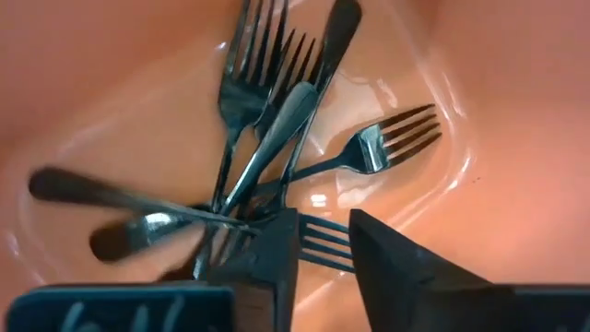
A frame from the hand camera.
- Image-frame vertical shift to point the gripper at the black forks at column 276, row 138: Up.
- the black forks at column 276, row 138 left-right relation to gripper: Left.
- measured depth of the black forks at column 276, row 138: 0.159 m.
